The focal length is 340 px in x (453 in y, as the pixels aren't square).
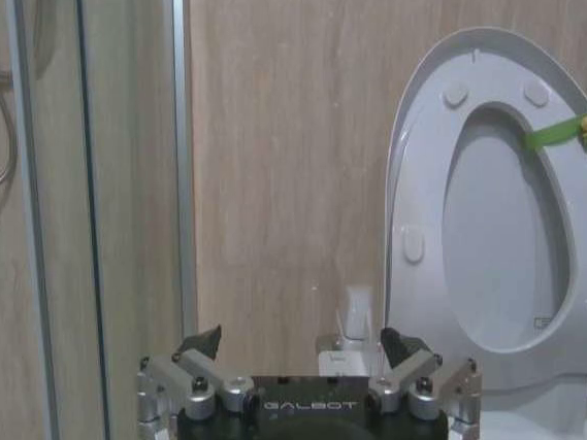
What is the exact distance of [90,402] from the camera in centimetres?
41.4

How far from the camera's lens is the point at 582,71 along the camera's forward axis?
832mm

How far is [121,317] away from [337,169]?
535 millimetres

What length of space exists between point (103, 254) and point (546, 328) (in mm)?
675

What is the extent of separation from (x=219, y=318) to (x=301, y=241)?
10.13 inches

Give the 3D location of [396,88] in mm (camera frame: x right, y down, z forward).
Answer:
(248, -240, 812)

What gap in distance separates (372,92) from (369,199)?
19.6 centimetres

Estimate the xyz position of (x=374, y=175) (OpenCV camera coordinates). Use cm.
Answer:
(20.3, -8.4, 84.2)

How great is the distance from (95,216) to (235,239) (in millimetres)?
423

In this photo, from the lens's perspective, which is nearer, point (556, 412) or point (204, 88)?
point (556, 412)

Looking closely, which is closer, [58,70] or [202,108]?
[58,70]

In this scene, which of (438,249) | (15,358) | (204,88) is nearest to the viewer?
(438,249)

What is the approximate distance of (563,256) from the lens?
0.56 m

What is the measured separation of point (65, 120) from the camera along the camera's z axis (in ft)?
1.27

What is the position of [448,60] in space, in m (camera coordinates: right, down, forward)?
(0.264, -0.205, 0.575)

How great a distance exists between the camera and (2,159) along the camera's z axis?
831mm

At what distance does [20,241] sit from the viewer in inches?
33.62

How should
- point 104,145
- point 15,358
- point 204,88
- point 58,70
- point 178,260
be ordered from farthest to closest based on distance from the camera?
1. point 15,358
2. point 204,88
3. point 178,260
4. point 104,145
5. point 58,70

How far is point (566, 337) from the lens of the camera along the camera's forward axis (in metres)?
0.52

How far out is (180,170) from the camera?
0.71 meters

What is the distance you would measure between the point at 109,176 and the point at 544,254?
720mm

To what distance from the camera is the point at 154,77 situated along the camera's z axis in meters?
0.69

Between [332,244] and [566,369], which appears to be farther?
[332,244]
